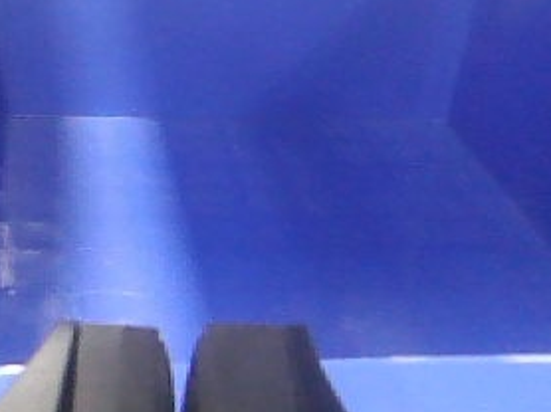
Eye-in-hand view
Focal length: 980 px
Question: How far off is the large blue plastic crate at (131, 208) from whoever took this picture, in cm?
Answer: About 51.0 centimetres

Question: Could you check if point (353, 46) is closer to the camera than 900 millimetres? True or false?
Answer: True

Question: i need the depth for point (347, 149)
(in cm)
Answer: About 59.8 centimetres

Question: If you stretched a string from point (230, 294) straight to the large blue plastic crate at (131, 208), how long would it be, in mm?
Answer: About 85 millimetres

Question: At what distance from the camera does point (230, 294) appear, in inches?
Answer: About 18.0 inches

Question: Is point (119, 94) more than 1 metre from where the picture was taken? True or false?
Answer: False

